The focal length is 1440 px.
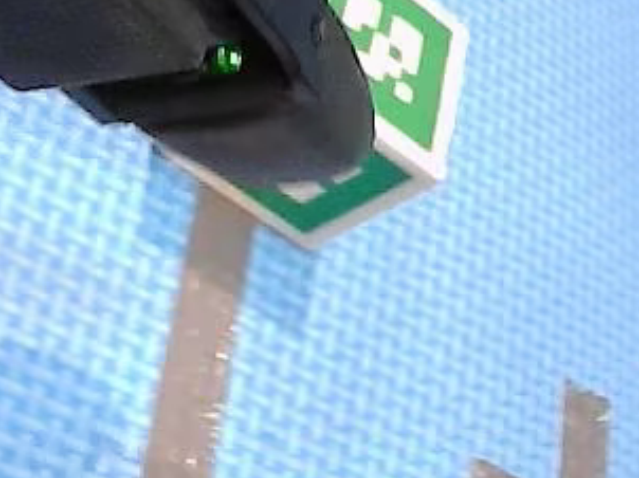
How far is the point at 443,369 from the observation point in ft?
0.996

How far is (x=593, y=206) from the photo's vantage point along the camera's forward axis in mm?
354

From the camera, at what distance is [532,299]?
328mm

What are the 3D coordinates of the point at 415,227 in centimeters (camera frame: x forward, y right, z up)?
(31.1, 2.1, 0.3)

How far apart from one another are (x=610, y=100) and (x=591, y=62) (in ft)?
0.037

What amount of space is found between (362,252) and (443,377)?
32mm

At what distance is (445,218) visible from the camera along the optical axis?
318 mm

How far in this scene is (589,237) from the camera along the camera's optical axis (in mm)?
350

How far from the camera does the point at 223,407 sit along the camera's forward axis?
26.5cm

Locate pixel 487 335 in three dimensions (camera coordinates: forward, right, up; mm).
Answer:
(316, 38, -21)

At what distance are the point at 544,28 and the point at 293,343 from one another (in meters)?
0.129

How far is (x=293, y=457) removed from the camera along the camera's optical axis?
0.271 m

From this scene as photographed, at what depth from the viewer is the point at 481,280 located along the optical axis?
32.0 centimetres

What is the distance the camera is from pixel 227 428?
26.4 centimetres

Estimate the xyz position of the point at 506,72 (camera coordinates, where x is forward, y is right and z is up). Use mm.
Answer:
(346, 47, 41)

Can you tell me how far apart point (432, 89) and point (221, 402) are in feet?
0.232
